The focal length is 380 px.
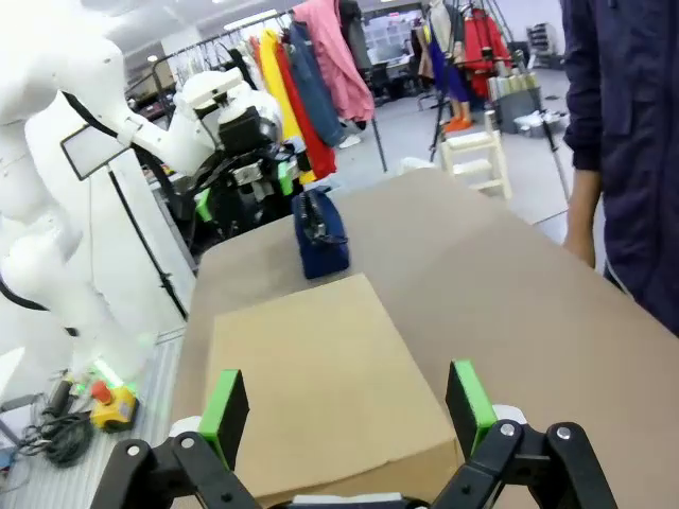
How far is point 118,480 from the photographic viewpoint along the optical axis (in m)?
0.07

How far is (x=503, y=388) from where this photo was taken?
13.65 inches

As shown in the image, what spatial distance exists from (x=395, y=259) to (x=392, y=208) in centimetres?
19.3

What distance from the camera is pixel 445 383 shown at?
378 mm

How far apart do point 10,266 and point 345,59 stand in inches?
67.75

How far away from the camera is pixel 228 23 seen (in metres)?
5.46

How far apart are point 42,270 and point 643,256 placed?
946 millimetres

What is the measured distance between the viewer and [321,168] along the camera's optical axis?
6.015ft

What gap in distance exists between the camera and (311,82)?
5.462 feet

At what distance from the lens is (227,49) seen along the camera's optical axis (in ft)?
5.32

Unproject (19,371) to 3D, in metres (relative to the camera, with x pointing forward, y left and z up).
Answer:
(0.803, 0.928, -0.319)

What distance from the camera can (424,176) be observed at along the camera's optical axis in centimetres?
85.7

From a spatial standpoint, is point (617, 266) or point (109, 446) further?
point (109, 446)

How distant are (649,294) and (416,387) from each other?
349 mm

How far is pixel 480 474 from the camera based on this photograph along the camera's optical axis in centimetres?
7.8

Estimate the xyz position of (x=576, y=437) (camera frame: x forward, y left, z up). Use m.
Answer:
(0.084, -0.065, -0.049)

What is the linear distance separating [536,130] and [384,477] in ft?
12.54

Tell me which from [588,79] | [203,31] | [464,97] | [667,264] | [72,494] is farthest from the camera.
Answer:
[203,31]

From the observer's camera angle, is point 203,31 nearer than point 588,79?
No

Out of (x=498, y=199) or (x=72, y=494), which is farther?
(x=498, y=199)

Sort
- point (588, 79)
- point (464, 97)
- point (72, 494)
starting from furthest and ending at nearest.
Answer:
point (464, 97) > point (72, 494) > point (588, 79)

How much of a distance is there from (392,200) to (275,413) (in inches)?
22.57

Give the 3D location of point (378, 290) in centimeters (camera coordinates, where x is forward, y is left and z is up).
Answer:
(55.1, -5.5, -4.1)
